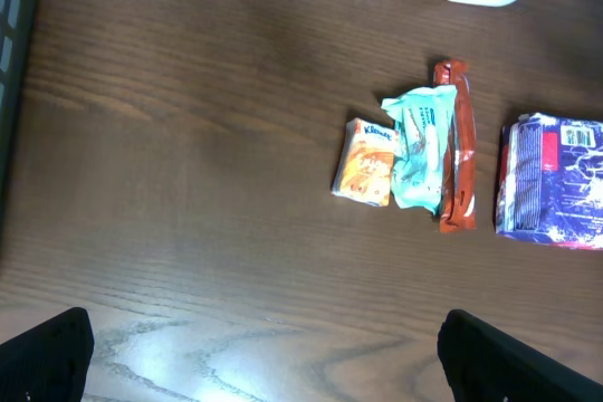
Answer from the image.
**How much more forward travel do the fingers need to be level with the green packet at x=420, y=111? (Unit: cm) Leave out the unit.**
26.8

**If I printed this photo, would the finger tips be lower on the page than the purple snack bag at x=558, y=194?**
yes

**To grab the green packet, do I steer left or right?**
right

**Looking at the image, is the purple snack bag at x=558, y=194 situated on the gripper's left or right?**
right

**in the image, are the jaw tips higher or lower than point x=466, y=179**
lower

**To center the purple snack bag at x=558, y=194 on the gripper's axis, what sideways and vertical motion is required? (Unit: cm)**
right: 27.5, down: 7.0

